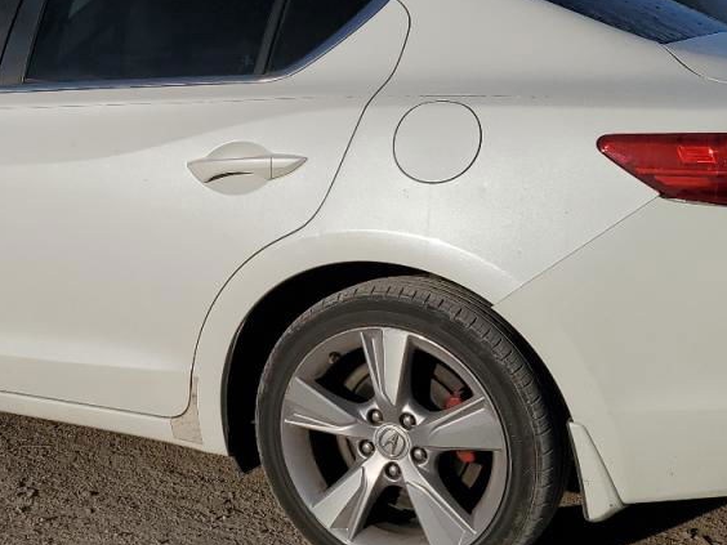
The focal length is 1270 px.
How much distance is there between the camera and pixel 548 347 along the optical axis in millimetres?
2826

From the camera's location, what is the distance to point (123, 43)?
134 inches

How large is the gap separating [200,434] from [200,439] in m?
0.02

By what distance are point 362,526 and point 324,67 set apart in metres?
1.12

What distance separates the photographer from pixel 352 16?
3166 millimetres

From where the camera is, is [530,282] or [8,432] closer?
[530,282]

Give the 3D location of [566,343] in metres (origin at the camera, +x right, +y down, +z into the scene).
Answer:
(0.43, 0.15, 2.81)

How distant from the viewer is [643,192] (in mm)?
2736

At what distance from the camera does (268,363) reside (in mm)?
3135

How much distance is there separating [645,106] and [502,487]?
0.90 m

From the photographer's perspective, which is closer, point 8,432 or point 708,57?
point 708,57

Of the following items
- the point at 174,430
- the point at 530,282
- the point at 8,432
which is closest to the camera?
the point at 530,282

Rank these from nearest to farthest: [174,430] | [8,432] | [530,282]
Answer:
1. [530,282]
2. [174,430]
3. [8,432]

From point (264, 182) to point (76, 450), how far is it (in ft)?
4.56

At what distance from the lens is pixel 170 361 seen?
323 cm

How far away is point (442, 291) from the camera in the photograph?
9.59 ft

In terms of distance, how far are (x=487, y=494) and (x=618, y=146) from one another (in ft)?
2.76

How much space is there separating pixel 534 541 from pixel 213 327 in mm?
910

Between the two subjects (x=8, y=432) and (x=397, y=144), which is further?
(x=8, y=432)

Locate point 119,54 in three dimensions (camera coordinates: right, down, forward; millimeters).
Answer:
(-662, -593, 3399)

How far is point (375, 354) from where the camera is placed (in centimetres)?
299

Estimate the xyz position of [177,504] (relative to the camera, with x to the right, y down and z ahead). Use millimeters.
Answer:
(-533, 664, 3609)

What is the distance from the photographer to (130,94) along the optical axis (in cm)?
329
